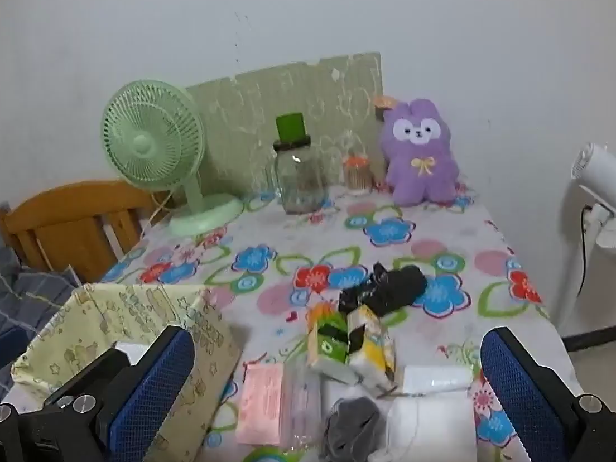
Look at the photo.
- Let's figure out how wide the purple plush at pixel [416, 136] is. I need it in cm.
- I'd say 12.5 cm.
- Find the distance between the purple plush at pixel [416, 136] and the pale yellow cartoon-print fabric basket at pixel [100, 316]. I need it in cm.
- approx 59.1 cm
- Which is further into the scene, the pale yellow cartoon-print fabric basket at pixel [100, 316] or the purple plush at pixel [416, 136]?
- The purple plush, by depth.
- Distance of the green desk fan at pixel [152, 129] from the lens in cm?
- Roughly 51.3 cm.
